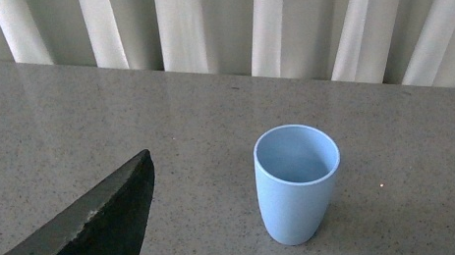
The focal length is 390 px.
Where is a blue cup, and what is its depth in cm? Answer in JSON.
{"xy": [298, 159], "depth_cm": 40.3}
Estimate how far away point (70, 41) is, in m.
0.692
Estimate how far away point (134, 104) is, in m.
0.590
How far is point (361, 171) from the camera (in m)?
0.480
